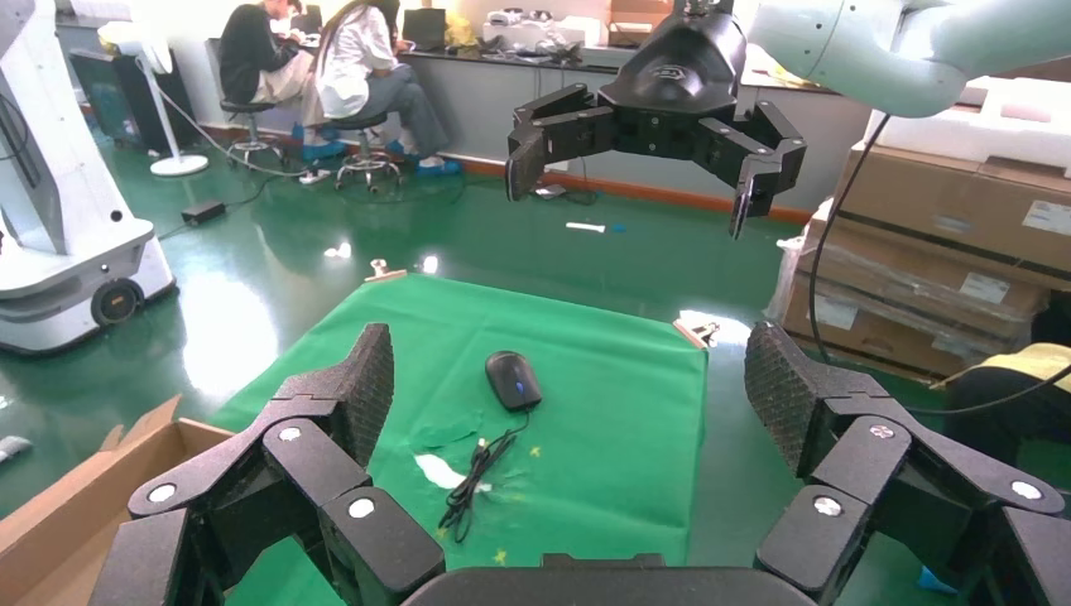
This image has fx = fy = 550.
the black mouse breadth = 2.3 inches.
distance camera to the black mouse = 28.4 inches.
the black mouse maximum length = 3.5 inches.
